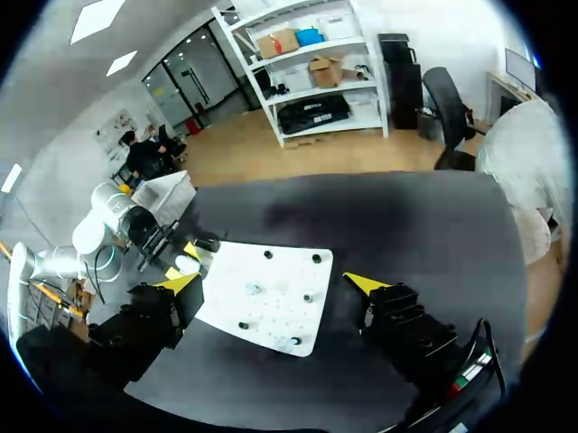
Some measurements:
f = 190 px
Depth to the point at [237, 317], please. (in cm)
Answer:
25.3
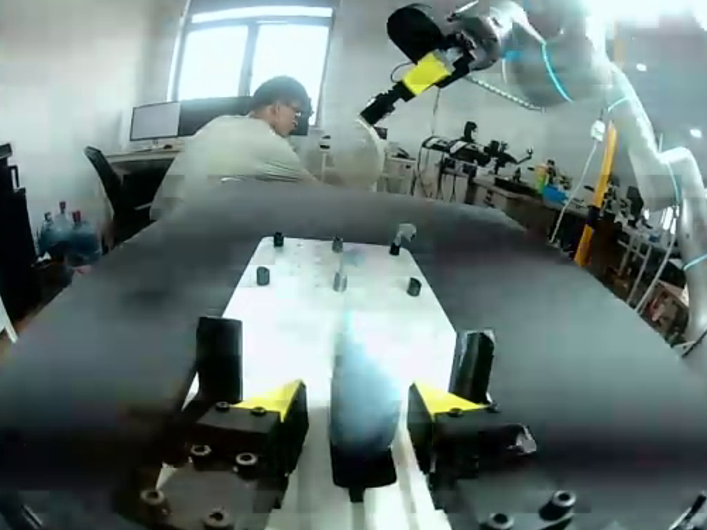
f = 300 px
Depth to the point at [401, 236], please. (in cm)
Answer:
30.3
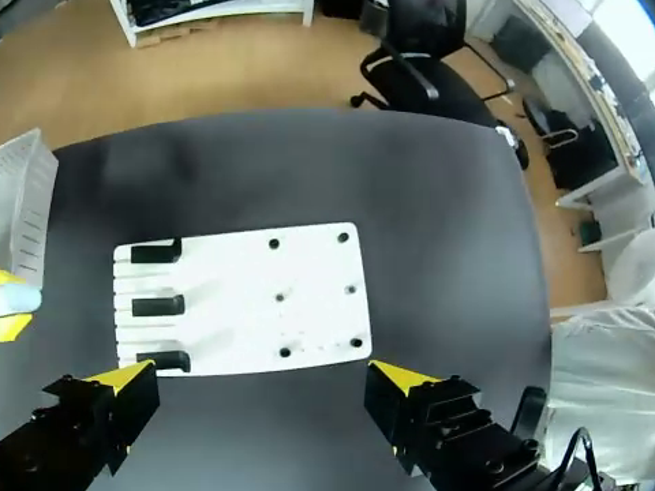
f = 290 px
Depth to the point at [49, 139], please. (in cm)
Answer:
97.4
